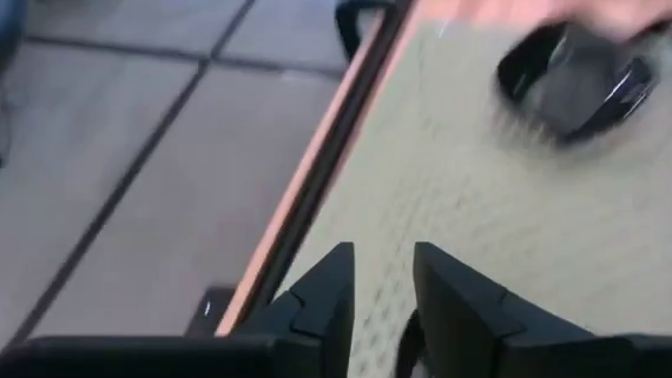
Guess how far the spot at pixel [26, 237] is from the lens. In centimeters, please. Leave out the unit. 184.1
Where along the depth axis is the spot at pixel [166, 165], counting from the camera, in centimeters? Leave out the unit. 182.0
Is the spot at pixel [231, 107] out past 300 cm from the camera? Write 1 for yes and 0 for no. 0
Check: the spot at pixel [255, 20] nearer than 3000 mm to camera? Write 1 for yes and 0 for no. 1
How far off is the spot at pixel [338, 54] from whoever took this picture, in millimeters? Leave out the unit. 1893
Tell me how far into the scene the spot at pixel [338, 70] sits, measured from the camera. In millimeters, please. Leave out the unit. 1836
